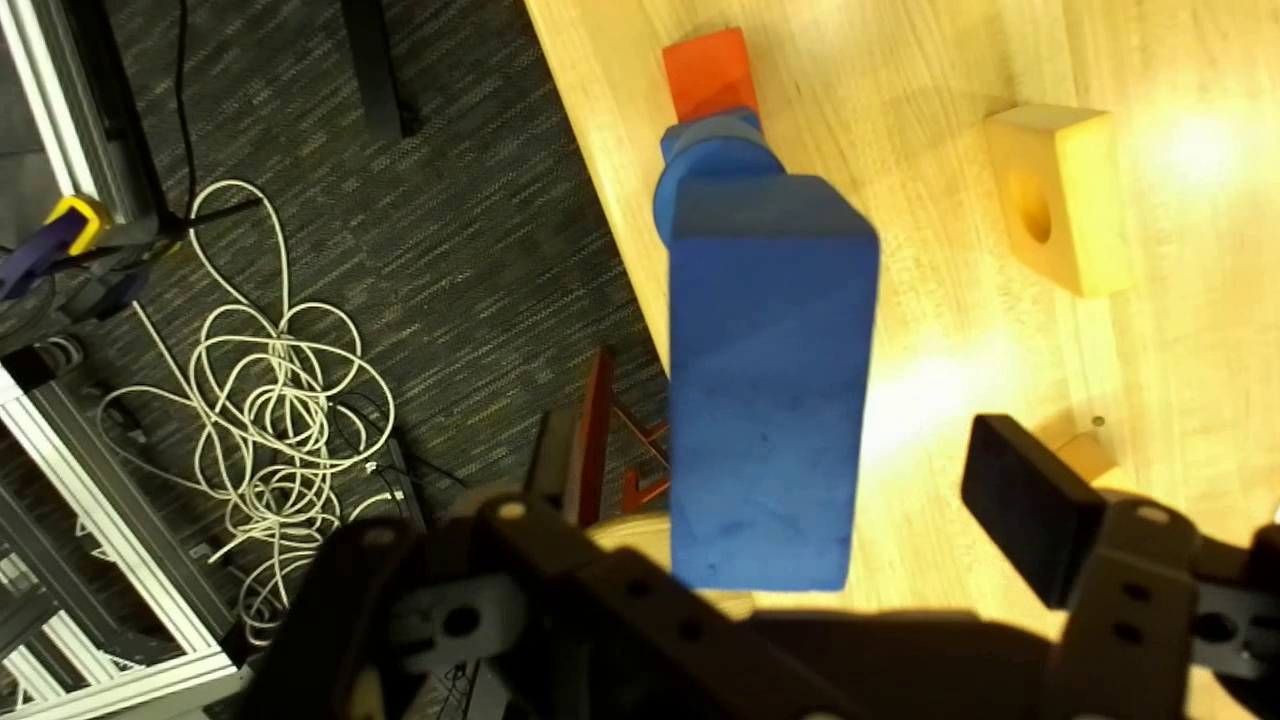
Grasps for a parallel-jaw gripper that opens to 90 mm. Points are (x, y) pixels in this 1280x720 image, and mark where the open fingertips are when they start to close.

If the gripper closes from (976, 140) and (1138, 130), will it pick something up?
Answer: Yes

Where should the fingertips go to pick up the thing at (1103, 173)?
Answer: [[977, 210], [1146, 161]]

